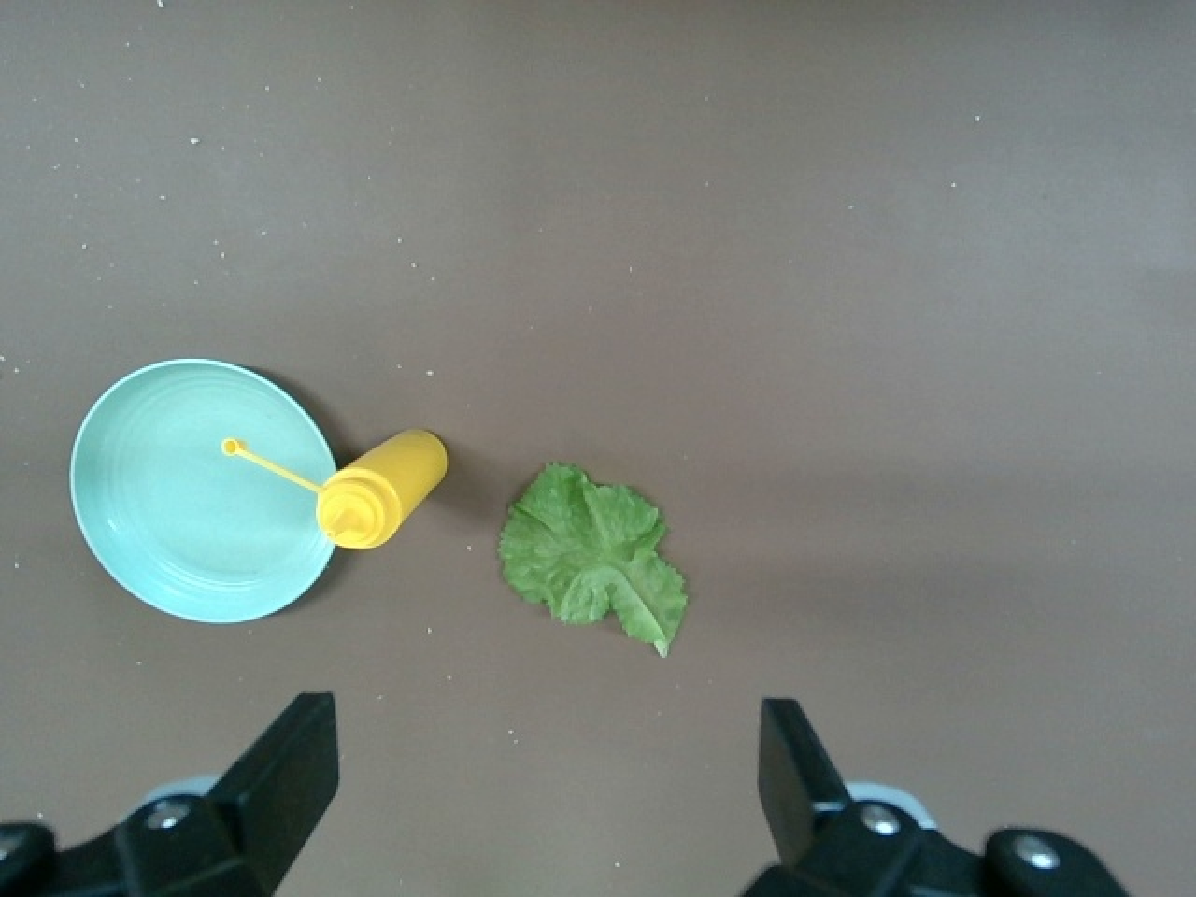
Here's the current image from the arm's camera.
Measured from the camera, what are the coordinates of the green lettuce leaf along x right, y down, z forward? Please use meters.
(-0.017, 0.067, 0.545)
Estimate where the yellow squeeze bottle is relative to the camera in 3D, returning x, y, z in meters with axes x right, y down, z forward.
(-0.130, 0.028, 0.393)
